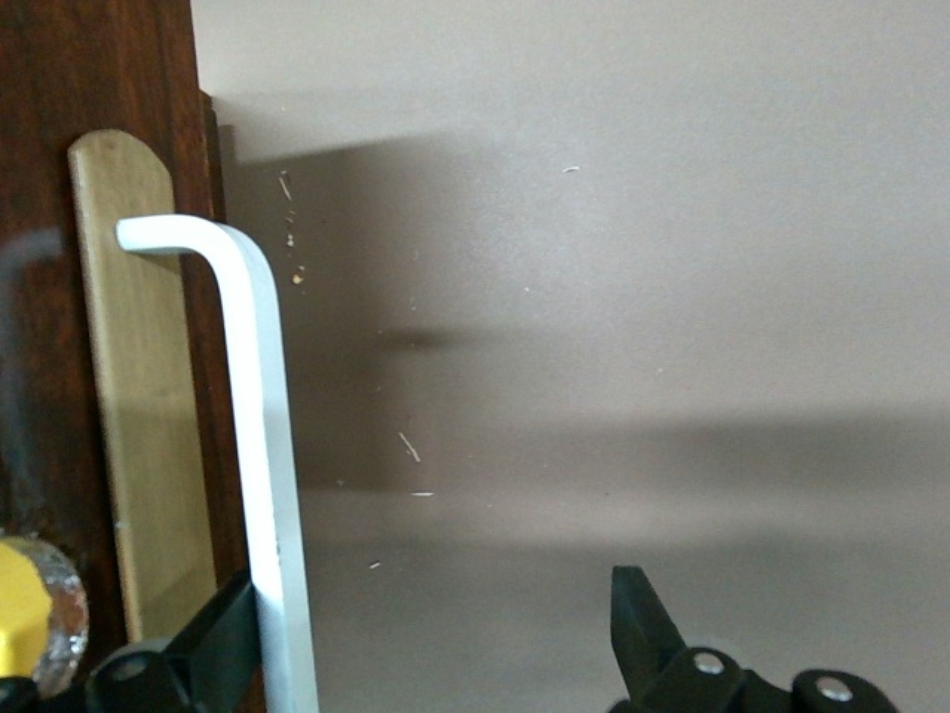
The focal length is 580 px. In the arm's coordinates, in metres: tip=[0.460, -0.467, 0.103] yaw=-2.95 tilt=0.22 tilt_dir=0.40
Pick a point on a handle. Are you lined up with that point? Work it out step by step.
Handle: at (266, 446)
Going straight down, the gripper lands at: (509, 464)
Error right in the picture ~ -0.030 m
Error up in the picture ~ 0.048 m
Picture right, in the arm's axes = (cos(yaw), sin(yaw)) = (cos(-2.95), sin(-2.95)) = (-0.982, -0.190)
Picture up, in the arm's axes = (-sin(yaw), cos(yaw)) = (0.190, -0.982)
Move = error right * picture right + error up * picture up = -0.030 * (-0.982, -0.190) + 0.048 * (0.190, -0.982) = (0.039, -0.041) m
Target = tip + move = (0.460, -0.467) + (0.039, -0.041) = (0.499, -0.508) m
Length of the move = sqrt(0.039**2 + (-0.041)**2) = 0.057 m
Lined up (within 0.02 m)? 0.057 >= 0.02, so no
